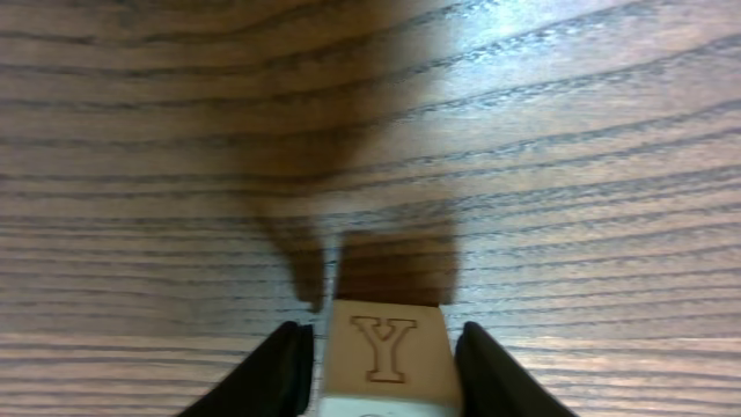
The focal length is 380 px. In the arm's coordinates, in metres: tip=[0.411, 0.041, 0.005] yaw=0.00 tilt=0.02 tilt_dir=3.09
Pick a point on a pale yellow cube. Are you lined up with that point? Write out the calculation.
Pale yellow cube: pixel (389, 365)
Going straight down, the gripper lands at: (368, 322)
Error right in the picture ≈ 0.005 m
Error up in the picture ≈ 0.006 m, ignoring height (the point only appears below the landing spot because of the viewpoint)
Picture right, in the arm's axes = (cos(yaw), sin(yaw)) = (cos(0.00), sin(0.00)) = (1.000, 0.000)
Picture up, in the arm's axes = (-sin(yaw), cos(yaw)) = (0.000, 1.000)
Move = error right × picture right + error up × picture up = 0.005 × (1.000, 0.000) + 0.006 × (0.000, 1.000) = (0.005, 0.006) m
Target = tip + move = (0.411, 0.041) + (0.005, 0.006) = (0.416, 0.047) m
Length of the move = √(0.005² + 0.006²) = 0.008 m
Lined up (within 0.02 m)? 0.008 < 0.02, so yes
